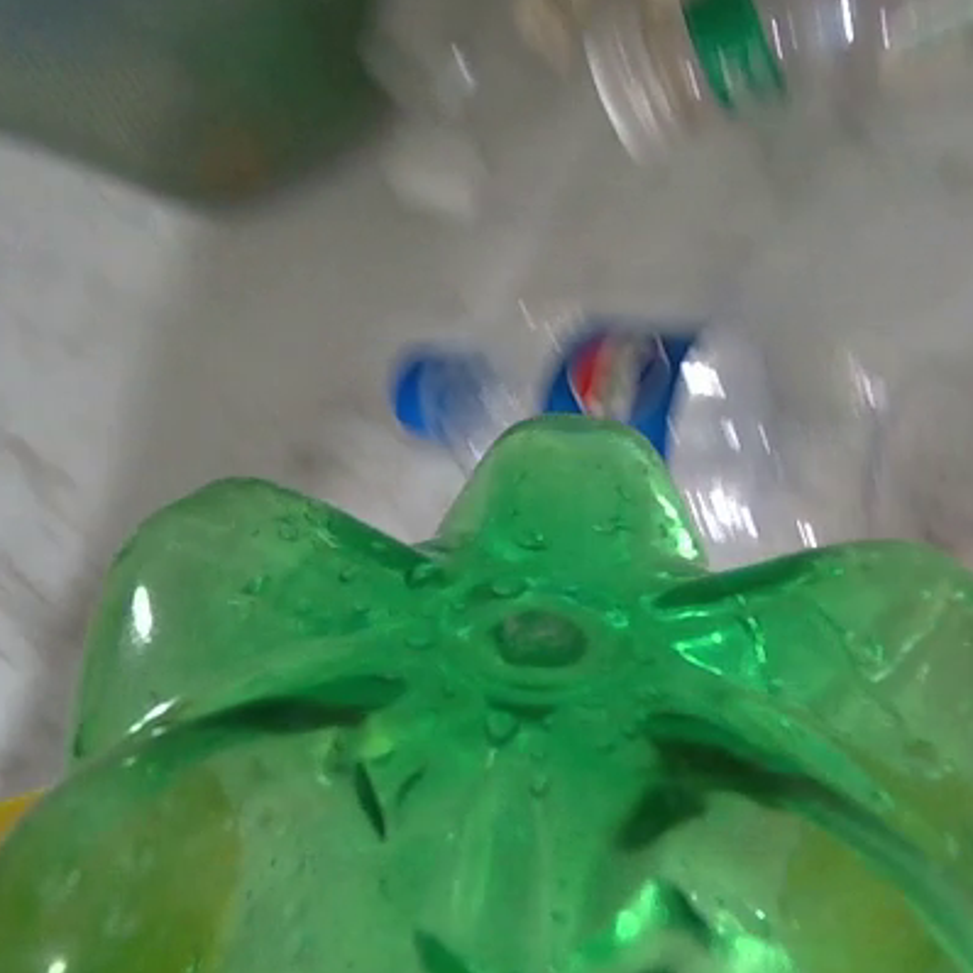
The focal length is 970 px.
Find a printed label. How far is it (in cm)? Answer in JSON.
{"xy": [727, 35], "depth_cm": 26.1}
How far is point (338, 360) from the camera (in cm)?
37.1
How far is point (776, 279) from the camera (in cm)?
29.1
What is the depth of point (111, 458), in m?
0.43
